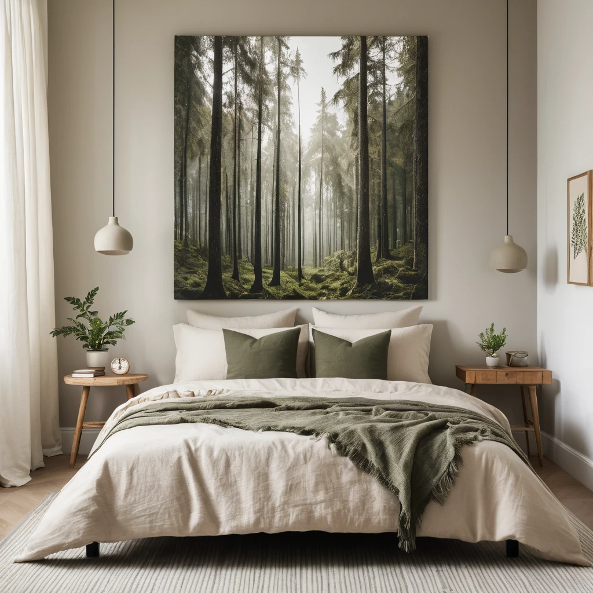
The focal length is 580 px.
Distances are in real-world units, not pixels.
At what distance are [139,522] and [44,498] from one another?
1306 mm

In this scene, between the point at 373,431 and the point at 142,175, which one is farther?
the point at 142,175

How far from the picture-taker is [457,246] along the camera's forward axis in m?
4.52

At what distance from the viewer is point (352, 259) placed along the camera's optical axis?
4.51 meters

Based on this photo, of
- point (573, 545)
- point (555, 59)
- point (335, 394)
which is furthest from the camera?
point (555, 59)

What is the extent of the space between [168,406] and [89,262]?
1.91 meters

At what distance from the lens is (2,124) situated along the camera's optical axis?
3.71 m

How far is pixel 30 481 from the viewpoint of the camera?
3775 millimetres

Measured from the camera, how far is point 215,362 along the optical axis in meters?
4.06

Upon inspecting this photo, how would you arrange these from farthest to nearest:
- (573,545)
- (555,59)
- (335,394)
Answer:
(555,59) > (335,394) > (573,545)

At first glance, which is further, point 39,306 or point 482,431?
point 39,306

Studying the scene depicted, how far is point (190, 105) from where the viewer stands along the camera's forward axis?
4457 millimetres

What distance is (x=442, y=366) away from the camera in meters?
4.53

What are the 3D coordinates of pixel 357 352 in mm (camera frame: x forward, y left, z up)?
(3916, -407, -376)

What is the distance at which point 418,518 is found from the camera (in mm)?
2432

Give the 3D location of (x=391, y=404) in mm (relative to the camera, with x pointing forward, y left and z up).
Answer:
(3047, -499, -565)

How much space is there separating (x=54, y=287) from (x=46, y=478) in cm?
143

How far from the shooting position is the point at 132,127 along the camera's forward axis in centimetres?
448

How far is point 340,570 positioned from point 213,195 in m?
2.90

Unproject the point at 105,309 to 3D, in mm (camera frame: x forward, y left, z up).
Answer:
(4504, 1476, -101)

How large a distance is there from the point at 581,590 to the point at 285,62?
3.85m

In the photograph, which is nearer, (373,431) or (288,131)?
(373,431)

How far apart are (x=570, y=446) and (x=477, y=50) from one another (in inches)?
118
